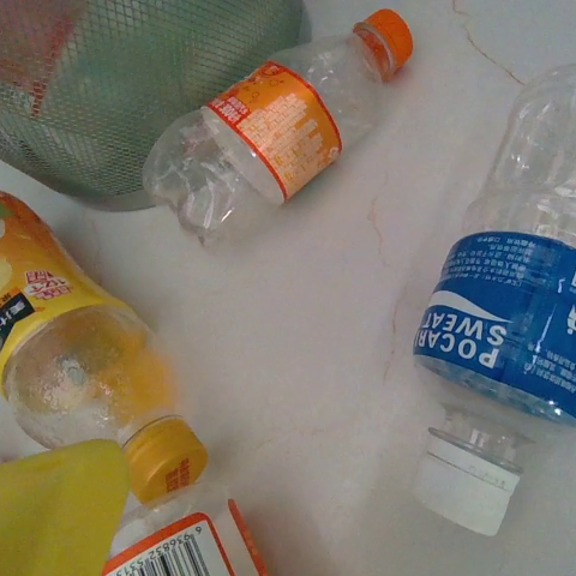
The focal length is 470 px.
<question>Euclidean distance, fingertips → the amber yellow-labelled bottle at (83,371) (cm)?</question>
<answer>14.8 centimetres.</answer>
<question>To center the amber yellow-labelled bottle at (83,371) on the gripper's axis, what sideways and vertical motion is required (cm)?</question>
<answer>11.2 centimetres to the left; 4.2 centimetres down.</answer>
